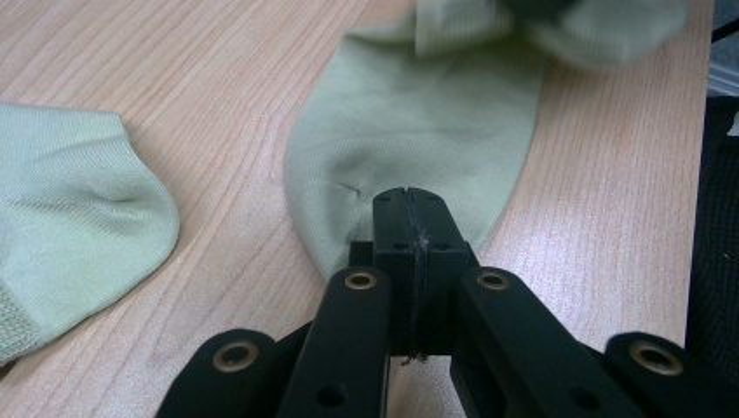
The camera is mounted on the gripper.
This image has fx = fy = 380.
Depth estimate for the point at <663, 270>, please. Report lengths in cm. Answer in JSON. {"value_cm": 11.1}
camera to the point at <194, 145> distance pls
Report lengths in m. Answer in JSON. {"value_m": 0.130}
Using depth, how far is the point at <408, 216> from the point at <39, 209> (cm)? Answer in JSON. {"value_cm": 11.0}
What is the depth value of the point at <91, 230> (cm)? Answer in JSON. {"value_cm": 11.1}
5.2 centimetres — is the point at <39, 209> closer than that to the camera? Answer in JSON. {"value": false}
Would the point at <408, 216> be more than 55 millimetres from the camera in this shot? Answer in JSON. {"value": true}
